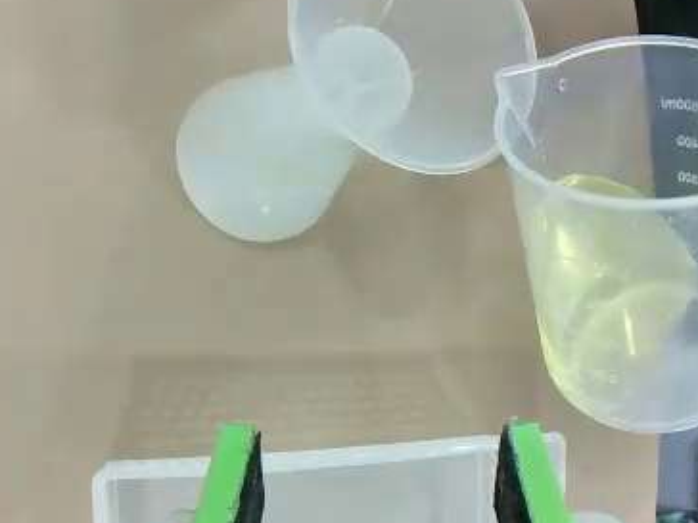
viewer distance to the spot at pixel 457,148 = 10.7 inches
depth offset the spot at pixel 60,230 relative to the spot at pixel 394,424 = -2.8 inches
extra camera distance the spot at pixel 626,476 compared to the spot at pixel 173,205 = 4.8 inches
